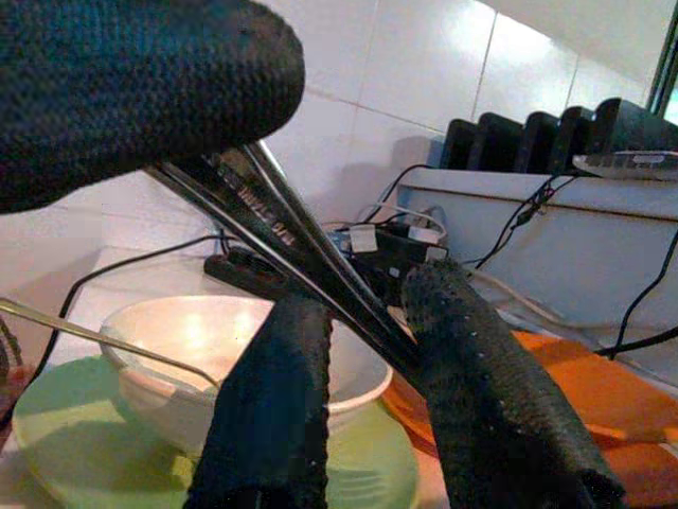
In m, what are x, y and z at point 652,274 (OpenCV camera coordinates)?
(0.324, 0.026, 0.440)

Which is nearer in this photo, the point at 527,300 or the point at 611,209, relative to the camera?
the point at 611,209

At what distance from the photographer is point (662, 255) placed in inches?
17.13

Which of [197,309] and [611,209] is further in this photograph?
[611,209]

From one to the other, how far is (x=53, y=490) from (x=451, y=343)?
8.08 inches

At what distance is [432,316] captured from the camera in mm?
81

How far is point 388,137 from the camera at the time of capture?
34.48 inches

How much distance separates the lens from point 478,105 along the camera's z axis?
3.118ft

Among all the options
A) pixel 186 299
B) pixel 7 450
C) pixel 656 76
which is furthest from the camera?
pixel 656 76

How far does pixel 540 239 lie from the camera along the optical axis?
0.576 m

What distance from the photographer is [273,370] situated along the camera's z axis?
0.067m

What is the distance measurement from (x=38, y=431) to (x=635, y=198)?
55.4 cm

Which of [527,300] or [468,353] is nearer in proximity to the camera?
[468,353]

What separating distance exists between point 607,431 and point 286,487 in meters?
0.273

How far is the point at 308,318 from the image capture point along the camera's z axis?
80mm

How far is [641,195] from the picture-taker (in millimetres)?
454

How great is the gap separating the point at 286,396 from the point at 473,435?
28 mm

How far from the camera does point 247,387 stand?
2.57 inches

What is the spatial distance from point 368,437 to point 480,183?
1.707ft

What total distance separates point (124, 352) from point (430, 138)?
82.5cm

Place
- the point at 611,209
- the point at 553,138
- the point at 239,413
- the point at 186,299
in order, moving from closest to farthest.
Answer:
the point at 239,413, the point at 186,299, the point at 611,209, the point at 553,138

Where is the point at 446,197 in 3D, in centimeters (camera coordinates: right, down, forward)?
(19.8, -9.5, 79.1)

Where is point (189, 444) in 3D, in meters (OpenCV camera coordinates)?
(-0.068, 0.088, 0.192)
